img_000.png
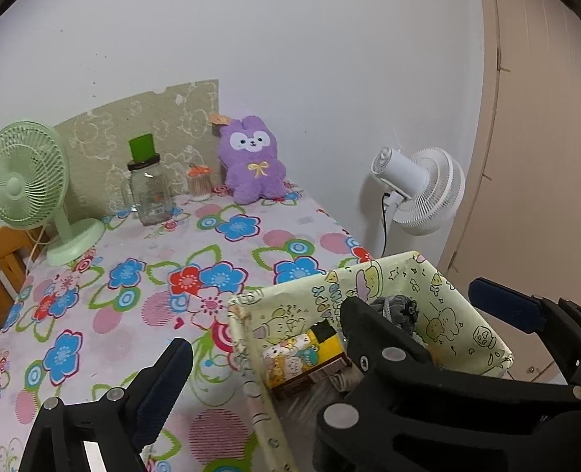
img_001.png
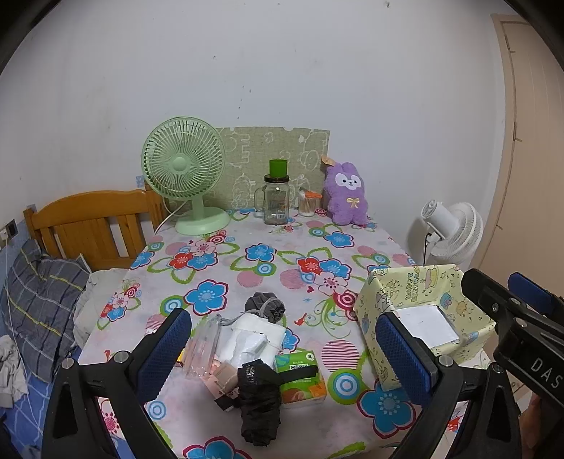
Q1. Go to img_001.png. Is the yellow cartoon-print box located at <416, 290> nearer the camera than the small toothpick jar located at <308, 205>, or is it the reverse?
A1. The yellow cartoon-print box

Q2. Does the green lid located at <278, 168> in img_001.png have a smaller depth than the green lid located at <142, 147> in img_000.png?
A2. No

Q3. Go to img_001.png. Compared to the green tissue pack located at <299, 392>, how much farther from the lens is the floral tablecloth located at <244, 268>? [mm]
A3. 257 mm

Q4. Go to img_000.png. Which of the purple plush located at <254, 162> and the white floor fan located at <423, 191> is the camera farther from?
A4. The white floor fan

